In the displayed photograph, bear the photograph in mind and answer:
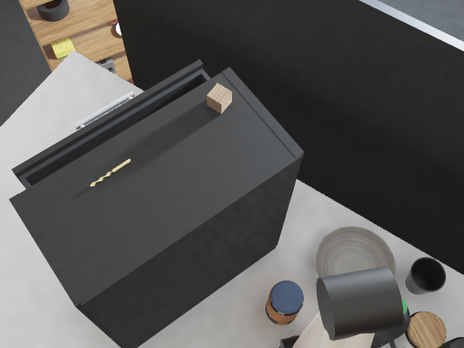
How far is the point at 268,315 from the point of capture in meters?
1.284

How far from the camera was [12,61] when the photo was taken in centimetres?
257.8

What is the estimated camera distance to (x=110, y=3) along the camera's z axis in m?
2.018

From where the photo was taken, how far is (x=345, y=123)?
150.0cm

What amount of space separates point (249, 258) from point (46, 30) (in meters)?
1.182

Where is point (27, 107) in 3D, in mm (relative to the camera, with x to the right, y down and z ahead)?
(-549, -178, 1529)

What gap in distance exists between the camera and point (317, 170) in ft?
5.888

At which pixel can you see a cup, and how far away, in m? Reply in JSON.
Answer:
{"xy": [425, 276], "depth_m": 1.345}

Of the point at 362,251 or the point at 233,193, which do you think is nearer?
the point at 233,193

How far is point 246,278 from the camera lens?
4.409 feet

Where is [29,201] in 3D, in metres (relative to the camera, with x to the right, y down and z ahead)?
(-0.315, 0.043, 0.887)

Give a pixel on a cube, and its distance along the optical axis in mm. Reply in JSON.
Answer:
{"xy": [219, 98], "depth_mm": 937}

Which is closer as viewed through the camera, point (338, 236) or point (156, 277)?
point (156, 277)

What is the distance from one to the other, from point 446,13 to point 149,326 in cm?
223.9

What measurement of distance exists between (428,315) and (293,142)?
50.8 cm

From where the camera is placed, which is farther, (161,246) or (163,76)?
(163,76)

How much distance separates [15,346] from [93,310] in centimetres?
50.9

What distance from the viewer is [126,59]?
2.362m

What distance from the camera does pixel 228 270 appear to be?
4.061ft
